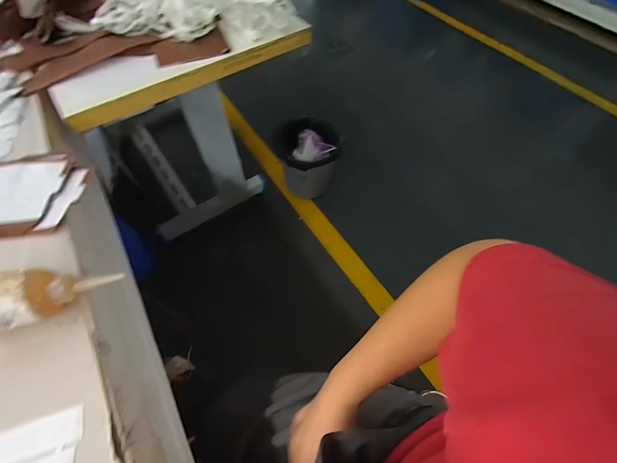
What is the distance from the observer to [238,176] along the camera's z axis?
1.209 metres

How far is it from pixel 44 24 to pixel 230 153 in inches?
22.89

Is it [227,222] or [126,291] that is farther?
[227,222]

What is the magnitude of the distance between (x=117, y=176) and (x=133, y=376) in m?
0.947

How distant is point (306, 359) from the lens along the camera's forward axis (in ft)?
4.145

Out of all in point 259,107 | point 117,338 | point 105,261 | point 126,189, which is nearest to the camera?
point 117,338

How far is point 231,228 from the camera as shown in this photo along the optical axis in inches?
54.47

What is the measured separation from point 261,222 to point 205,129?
54.1cm

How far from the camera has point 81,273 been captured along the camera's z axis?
14.37 inches

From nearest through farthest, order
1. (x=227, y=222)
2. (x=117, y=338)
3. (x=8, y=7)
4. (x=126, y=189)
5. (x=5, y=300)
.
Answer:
(x=5, y=300) → (x=117, y=338) → (x=8, y=7) → (x=126, y=189) → (x=227, y=222)

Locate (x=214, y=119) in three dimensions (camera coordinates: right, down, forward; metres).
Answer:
(-0.315, -0.376, 0.970)

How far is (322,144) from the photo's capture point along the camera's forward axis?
130.5 cm

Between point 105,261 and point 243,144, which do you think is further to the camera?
point 243,144

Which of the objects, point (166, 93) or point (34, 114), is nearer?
point (34, 114)

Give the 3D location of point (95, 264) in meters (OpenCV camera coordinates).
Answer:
(-0.312, 0.049, 0.425)

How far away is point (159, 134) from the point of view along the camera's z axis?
64.75 inches

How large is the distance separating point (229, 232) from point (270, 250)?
0.693 ft

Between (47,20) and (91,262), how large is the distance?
1.747 feet

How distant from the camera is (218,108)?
3.127 ft

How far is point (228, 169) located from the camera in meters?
1.151

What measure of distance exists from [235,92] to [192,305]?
1306mm

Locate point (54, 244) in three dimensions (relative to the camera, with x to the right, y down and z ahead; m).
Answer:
(-0.337, 0.018, 0.385)

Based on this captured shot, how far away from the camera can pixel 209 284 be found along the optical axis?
134.1 centimetres
